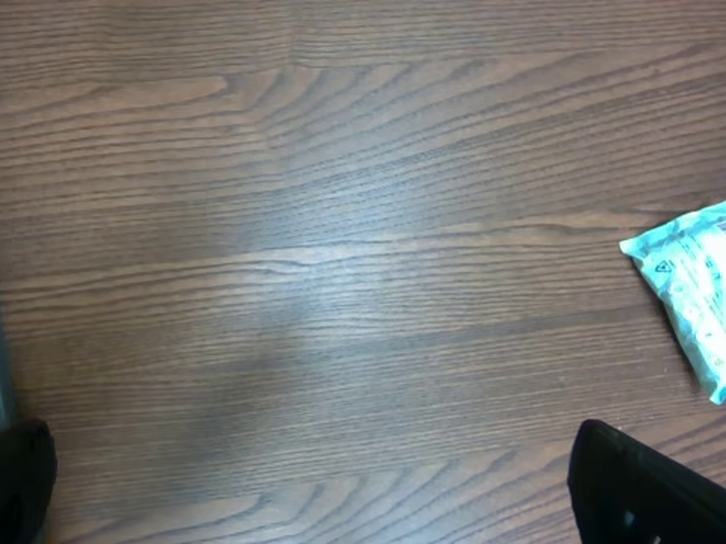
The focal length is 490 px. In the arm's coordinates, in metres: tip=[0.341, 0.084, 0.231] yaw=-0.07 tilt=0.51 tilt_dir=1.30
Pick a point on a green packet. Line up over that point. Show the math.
Green packet: at (687, 256)
Where the gripper would land: (263, 339)
Error right in the image ≈ 0.311 m
Error up in the image ≈ 0.062 m
Image right, in the arm's axes = (cos(yaw), sin(yaw)) = (cos(-0.07), sin(-0.07)) = (0.998, -0.070)
Image up, in the arm's axes = (-sin(yaw), cos(yaw)) = (0.070, 0.998)
Move = error right · image right + error up · image up = 0.311 · (0.998, -0.070) + 0.062 · (0.070, 0.998) = (0.315, 0.040) m
Target = tip + move = (0.341, 0.084) + (0.315, 0.040) = (0.656, 0.124) m
Length of the move = √(0.315² + 0.040²) = 0.318 m
Lined up already (within 0.02 m)? 0.318 ≥ 0.02, so no
